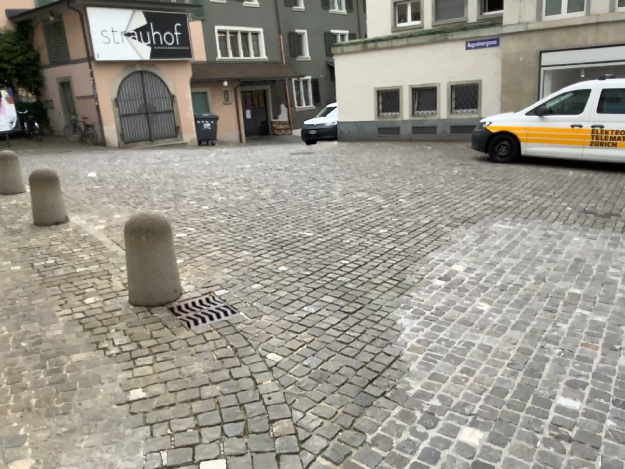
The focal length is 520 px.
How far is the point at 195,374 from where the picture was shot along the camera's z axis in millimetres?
2873

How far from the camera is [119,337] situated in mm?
3332

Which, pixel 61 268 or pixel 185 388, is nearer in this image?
pixel 185 388

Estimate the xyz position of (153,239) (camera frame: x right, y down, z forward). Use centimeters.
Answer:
(-113, 3, 381)

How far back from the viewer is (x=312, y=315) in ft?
11.9

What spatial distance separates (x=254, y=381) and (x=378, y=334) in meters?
0.94

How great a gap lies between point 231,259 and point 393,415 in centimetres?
263

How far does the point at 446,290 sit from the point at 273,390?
199 cm

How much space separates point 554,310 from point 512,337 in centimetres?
69

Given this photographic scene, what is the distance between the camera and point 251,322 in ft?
11.5

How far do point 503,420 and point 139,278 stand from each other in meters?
2.60

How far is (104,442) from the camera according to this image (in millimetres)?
2301

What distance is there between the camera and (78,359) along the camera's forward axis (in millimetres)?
3055

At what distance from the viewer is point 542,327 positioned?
3.52 m

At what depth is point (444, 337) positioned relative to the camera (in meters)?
3.33

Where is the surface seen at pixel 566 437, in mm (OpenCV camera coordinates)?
(1196, 934, 2387)

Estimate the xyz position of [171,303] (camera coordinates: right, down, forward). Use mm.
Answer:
(-1017, 509, 3863)

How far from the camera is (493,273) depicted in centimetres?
465

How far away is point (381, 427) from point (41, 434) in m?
1.55
